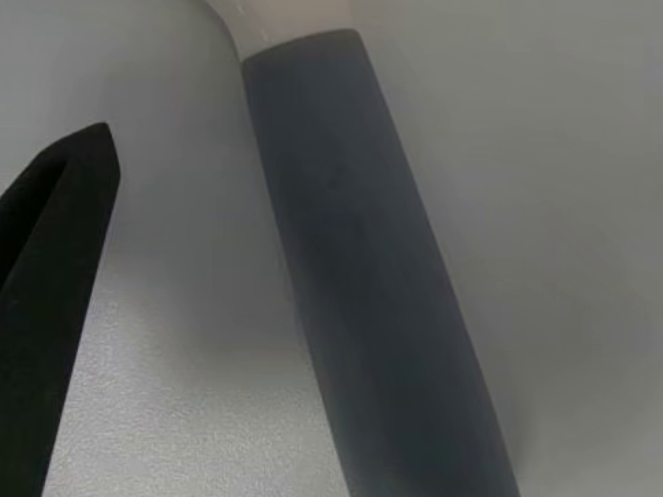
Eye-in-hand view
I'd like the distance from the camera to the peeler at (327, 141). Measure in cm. 11.8
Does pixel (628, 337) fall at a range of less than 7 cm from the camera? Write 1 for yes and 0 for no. 0
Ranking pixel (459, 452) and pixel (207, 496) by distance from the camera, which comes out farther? pixel (207, 496)
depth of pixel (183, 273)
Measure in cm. 13.8
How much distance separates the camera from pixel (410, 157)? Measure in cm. 13.7
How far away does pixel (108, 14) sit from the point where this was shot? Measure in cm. 13.2
